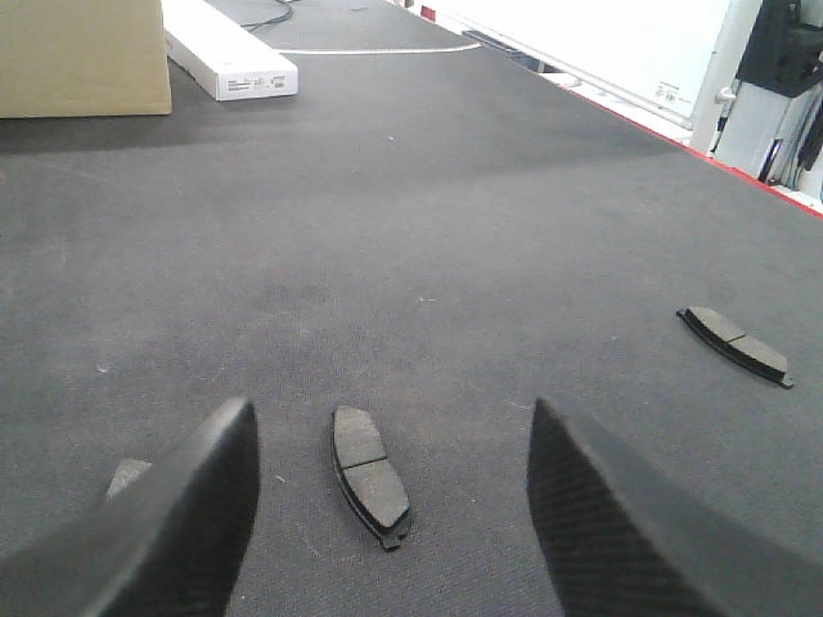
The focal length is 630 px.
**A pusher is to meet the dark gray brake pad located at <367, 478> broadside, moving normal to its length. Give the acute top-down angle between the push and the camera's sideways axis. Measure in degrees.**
28°.

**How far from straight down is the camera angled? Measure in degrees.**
55°.

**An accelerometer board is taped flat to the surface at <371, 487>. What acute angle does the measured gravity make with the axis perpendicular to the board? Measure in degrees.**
2°.

